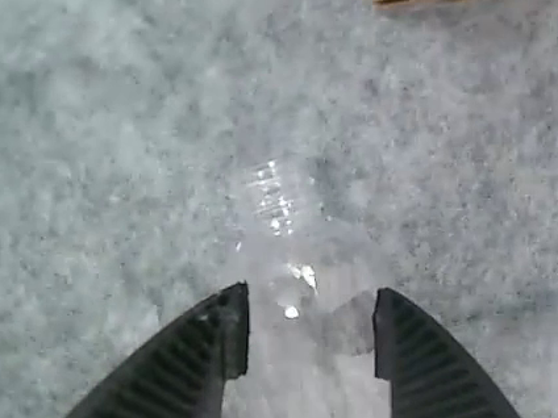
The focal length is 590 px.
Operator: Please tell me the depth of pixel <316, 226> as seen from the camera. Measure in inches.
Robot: 6.1 in.
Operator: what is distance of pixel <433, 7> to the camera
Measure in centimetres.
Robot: Roughly 14.8 cm.
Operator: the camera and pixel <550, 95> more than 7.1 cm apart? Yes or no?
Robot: yes
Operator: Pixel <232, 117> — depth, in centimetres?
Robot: 14.5 cm from the camera.
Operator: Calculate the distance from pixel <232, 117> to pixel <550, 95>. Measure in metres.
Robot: It comes to 0.087 m.
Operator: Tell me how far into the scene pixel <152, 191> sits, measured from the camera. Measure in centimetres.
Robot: Around 14.5 cm.
